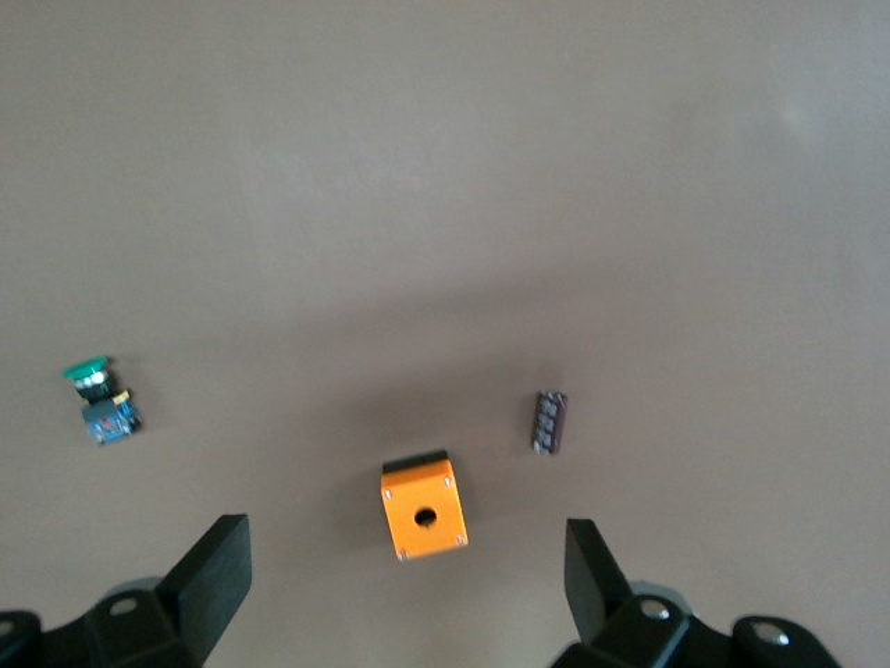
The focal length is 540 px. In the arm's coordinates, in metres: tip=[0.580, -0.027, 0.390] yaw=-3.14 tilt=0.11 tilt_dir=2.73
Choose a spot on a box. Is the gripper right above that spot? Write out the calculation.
Box: at (422, 512)
Where the gripper would land: (396, 334)
Gap right in the picture ~ 0.021 m
Gap up in the picture ~ -0.175 m
Picture right, in the arm's axes = (cos(yaw), sin(yaw)) = (cos(-3.14), sin(-3.14)) = (-1.000, -0.002)
Picture up, in the arm's axes = (-sin(yaw), cos(yaw)) = (0.002, -1.000)
Move = gap right * picture right + gap up * picture up = 0.021 * (-1.000, -0.002) + (-0.175) * (0.002, -1.000) = (-0.021, 0.175) m
New position = tip + move = (0.580, -0.027) + (-0.021, 0.175) = (0.559, 0.148) m
Distance to move = sqrt((-0.021)**2 + 0.175**2) = 0.176 m
Lined up (within 0.02 m)? 0.176 >= 0.02, so no
